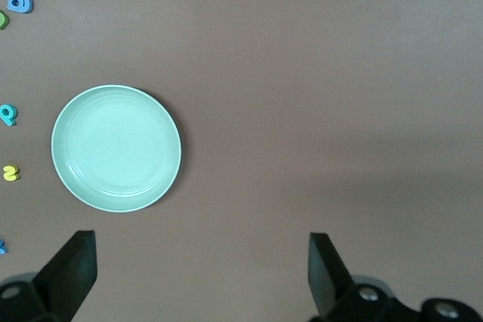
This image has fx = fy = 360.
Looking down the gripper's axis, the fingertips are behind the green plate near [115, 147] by 405 millimeters.
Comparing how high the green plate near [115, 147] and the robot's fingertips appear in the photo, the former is higher.
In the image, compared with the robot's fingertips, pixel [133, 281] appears lower.
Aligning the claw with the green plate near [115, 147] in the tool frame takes 165 millimeters left and 48 millimeters down.
